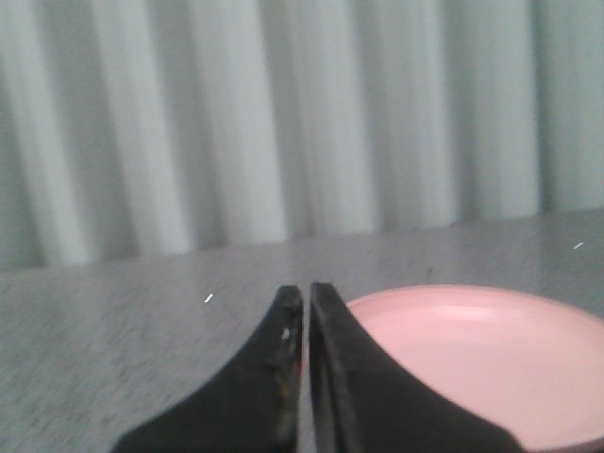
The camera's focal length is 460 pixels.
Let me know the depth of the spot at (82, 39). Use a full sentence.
The range from the camera to the spot at (82, 39) is 641mm.
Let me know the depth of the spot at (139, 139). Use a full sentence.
The range from the camera to the spot at (139, 139) is 672mm.
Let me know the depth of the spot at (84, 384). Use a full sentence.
The range from the camera to the spot at (84, 384) is 357mm.
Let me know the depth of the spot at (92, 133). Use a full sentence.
The range from the camera to the spot at (92, 133) is 664mm.
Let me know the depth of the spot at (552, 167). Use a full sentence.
The range from the camera to the spot at (552, 167) is 723mm.
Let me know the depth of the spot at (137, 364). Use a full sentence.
The range from the camera to the spot at (137, 364) is 381mm.
